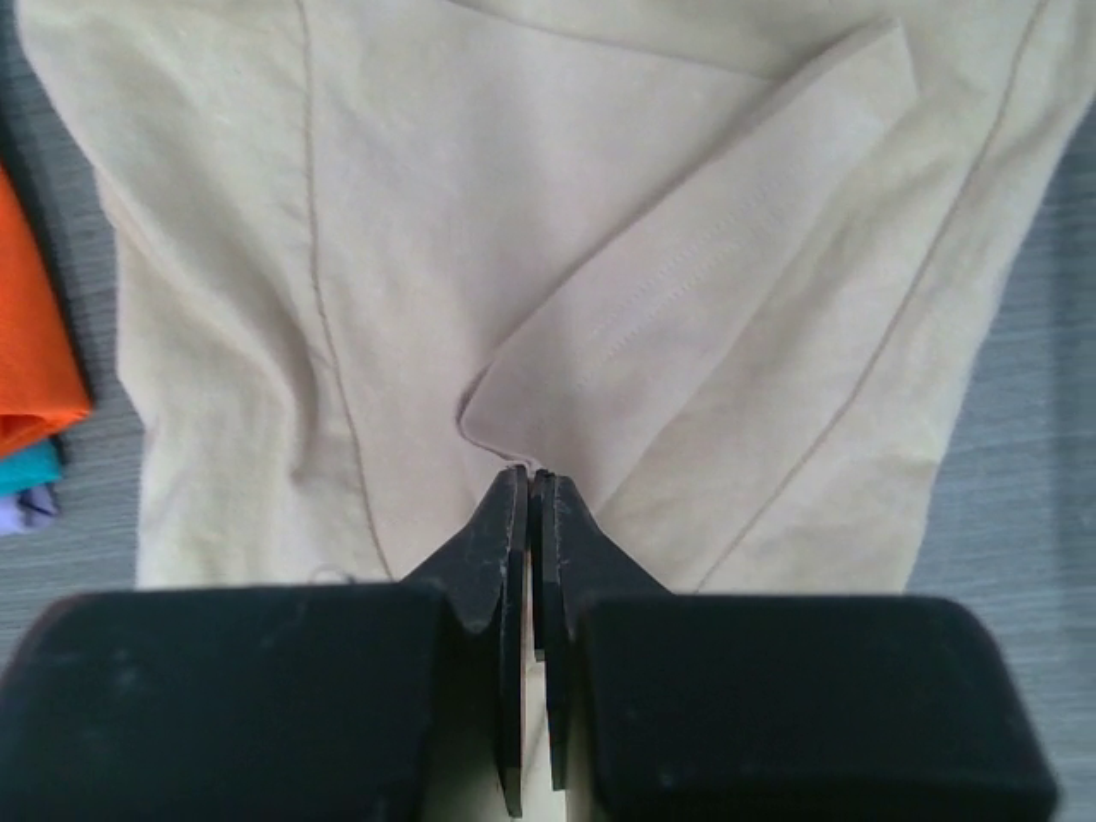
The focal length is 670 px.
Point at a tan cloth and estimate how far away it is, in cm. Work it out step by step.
Pixel: (672, 252)
Edges: (120, 295), (997, 295)
Size in pixels = 997 - 120 = 877 px
True size ≈ 24.9 cm
Distance = focal length * true size / size in pixels = 670 * 24.9 / 877 = 19.0 cm
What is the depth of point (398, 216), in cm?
19.0
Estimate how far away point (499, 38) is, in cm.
18.6
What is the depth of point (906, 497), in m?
0.184
